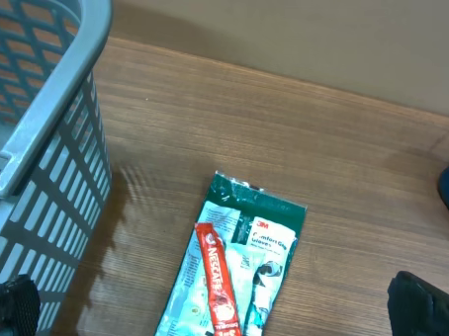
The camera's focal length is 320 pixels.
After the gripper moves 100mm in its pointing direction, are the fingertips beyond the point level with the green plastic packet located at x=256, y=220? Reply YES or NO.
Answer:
NO
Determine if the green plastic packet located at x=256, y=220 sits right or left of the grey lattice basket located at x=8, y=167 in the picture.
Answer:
Right
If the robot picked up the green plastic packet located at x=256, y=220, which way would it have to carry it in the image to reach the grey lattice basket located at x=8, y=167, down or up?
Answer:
Up
